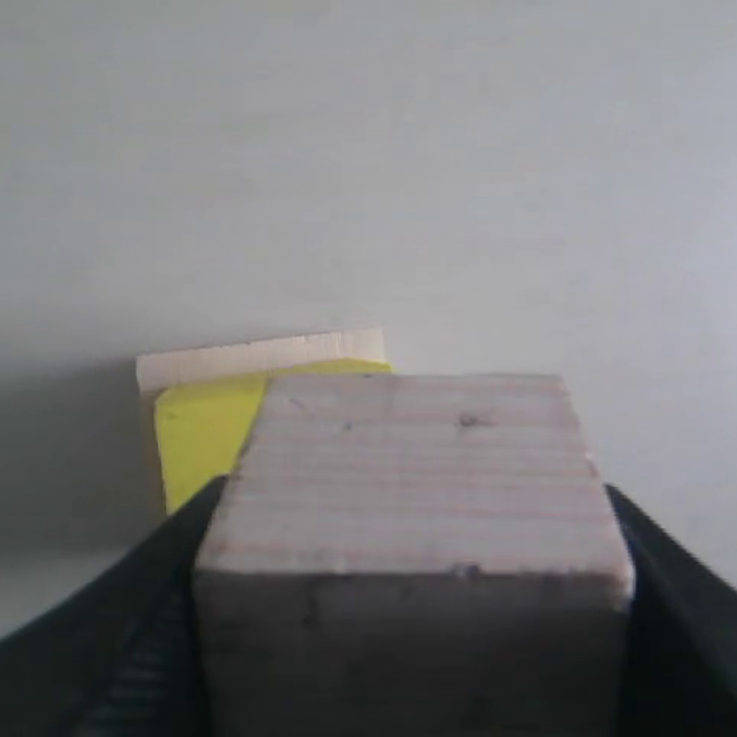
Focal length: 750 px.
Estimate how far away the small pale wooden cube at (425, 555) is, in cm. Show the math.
Physical size ≈ 4.7 cm
Endpoints: (198, 555), (627, 555)
Size in pixels = 627 - 198 = 429 px
Depth = focal length * physical size / size in pixels = 750 * 4.7 / 429 = 8.2 cm
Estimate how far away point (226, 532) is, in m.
0.086
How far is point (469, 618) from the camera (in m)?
0.082
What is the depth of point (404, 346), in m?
0.338
